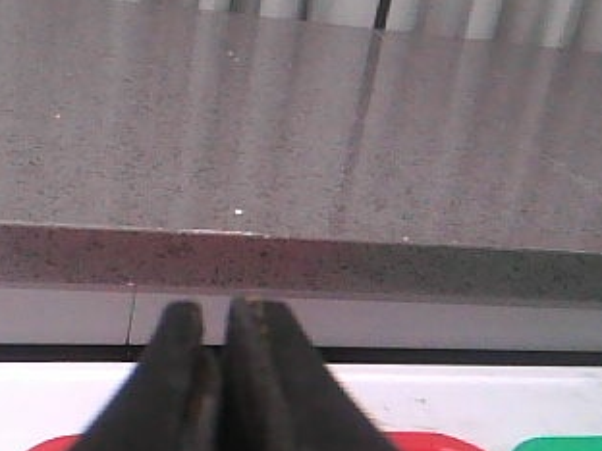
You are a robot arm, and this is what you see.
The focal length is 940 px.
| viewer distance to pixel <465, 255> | 64.2 cm |
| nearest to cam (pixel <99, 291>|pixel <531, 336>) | Pixel <99, 291> |
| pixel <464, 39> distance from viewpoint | 133.4 cm |
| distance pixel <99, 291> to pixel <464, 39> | 88.0 cm |
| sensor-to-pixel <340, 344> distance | 65.7 cm |
